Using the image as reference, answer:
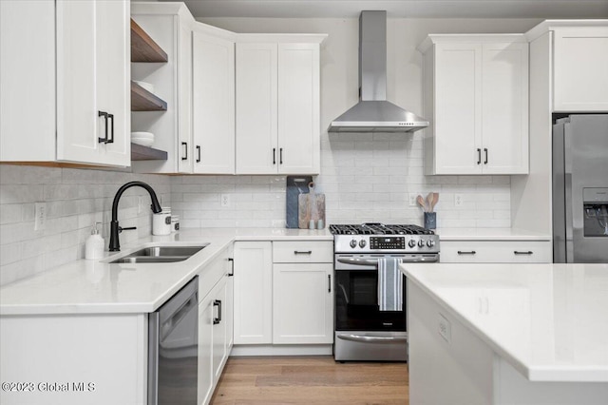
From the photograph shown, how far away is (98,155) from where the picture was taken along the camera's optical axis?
1752 mm

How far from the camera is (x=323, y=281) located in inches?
132

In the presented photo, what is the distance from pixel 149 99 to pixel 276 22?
70.6 inches

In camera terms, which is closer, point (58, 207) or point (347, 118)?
point (58, 207)

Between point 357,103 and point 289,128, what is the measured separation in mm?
725

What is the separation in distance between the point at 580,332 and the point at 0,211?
6.29 feet

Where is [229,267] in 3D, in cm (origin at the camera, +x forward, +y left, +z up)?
(318, 53, -46)

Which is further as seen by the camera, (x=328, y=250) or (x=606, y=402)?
(x=328, y=250)

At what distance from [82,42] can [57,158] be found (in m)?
0.45

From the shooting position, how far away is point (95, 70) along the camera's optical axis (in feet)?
5.66

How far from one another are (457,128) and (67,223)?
2885 mm

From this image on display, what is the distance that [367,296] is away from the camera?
3273 mm

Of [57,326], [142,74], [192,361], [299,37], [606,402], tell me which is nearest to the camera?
[606,402]

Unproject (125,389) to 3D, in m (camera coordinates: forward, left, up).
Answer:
(1.43, 0.56, -0.59)

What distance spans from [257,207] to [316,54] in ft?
4.53

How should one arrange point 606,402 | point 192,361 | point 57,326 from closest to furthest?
point 606,402
point 57,326
point 192,361

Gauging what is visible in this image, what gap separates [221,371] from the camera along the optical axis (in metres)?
2.93

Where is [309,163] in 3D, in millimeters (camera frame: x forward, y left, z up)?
(3633, -42, 317)

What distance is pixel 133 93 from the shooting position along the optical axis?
2.39 metres

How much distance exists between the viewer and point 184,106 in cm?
315

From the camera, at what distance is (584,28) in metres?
3.35

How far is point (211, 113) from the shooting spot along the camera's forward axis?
3.47 meters
